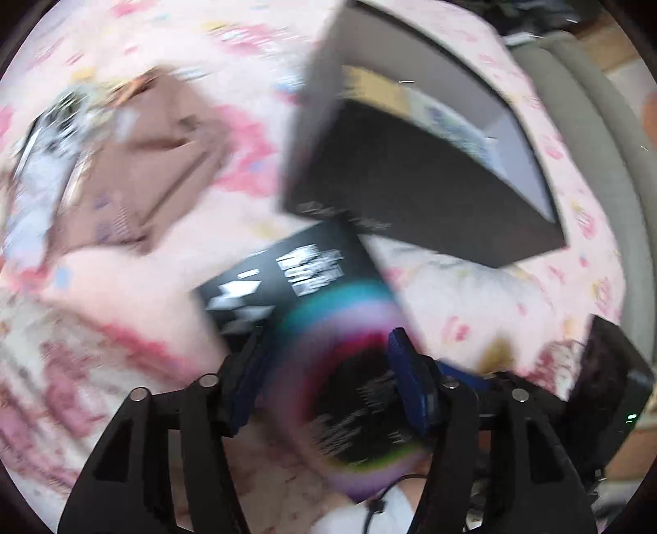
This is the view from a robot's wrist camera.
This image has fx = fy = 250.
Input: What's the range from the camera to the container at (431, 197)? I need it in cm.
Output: 15.3 centimetres
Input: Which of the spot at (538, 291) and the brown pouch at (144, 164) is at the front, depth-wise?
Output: The brown pouch at (144, 164)
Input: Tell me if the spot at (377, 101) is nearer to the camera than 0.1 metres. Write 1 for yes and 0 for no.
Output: 0
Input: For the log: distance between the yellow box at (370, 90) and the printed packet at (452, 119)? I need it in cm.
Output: 13.1 centimetres
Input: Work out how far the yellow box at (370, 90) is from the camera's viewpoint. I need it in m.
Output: 0.242 metres
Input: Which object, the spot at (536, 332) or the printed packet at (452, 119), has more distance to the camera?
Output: The printed packet at (452, 119)
